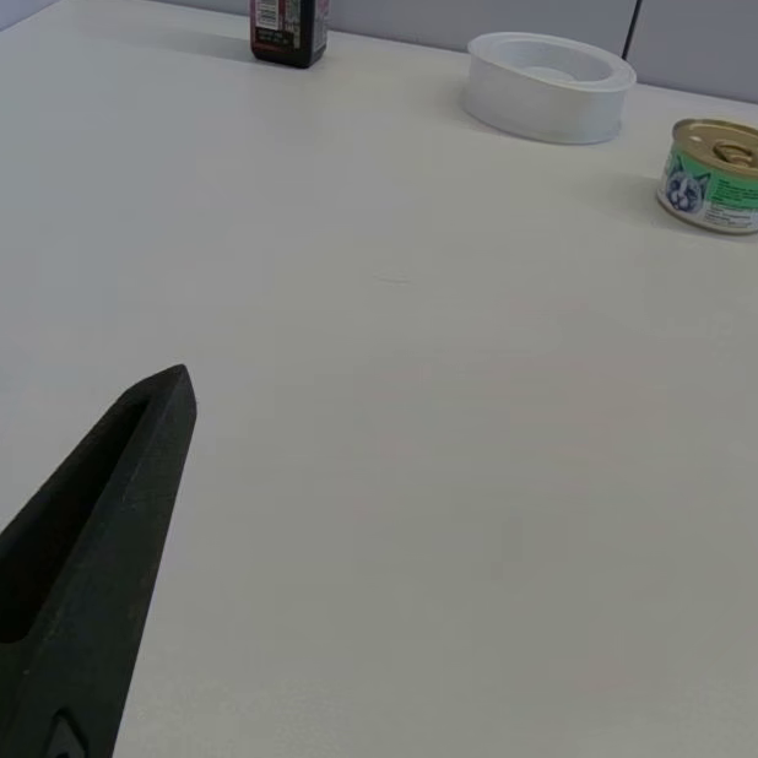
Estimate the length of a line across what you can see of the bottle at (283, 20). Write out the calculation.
True size ≈ 4.8 cm
Endpoints: (250, 20), (325, 20)
Size in pixels = 325 − 250 = 75 px
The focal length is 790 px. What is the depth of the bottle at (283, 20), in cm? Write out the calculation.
Depth = focal length × true size ÷ size in pixels = 790 × 4.8 ÷ 75 = 50.6 cm
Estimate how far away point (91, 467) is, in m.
0.09
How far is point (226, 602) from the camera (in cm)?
20.5
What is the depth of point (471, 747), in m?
0.18
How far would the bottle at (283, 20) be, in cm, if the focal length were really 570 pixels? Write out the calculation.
Depth = focal length × true size ÷ size in pixels = 570 × 4.8 ÷ 75 = 36.5 cm
